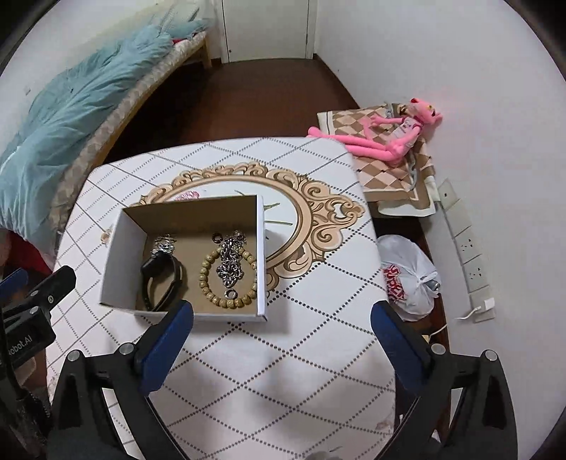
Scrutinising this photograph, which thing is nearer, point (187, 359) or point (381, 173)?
point (187, 359)

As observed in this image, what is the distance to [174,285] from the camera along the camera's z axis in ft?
0.75

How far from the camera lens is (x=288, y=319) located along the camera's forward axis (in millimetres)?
232

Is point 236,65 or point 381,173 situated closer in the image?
point 381,173

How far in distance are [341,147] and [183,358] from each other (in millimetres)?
403

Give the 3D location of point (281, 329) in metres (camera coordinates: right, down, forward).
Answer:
(0.000, 0.098, 0.227)

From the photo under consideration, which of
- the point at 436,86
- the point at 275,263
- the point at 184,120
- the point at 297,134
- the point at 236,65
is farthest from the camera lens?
the point at 236,65

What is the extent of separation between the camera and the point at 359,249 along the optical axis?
0.27m

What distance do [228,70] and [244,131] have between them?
1162 mm

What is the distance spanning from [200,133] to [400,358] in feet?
4.26

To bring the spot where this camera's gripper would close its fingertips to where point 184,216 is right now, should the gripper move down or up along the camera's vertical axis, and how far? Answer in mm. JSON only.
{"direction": "up", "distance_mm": 65}

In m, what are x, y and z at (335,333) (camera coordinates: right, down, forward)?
(0.060, 0.105, 0.224)

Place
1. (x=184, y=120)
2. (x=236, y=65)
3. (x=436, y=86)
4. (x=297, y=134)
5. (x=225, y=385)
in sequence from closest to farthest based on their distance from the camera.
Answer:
(x=225, y=385)
(x=436, y=86)
(x=297, y=134)
(x=184, y=120)
(x=236, y=65)

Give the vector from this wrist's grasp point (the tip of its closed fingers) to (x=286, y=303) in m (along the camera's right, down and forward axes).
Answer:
(0.004, 0.035, 0.111)

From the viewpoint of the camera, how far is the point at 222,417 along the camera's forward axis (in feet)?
0.58

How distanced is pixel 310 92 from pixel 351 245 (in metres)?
1.49

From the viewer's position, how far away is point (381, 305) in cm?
10.0

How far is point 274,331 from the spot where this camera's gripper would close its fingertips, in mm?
116

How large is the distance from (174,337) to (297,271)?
184 millimetres

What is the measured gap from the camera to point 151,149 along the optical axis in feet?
3.35

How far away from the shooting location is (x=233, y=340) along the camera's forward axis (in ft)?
0.72

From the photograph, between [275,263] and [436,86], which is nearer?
[275,263]

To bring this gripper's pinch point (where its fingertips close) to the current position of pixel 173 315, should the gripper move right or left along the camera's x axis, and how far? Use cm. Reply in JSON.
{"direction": "left", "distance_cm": 5.2}

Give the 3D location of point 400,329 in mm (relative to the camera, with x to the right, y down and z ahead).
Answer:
(53, 39, 80)

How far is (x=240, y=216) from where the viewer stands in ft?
0.82

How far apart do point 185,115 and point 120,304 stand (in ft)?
4.57

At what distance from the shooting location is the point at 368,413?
17.8 cm
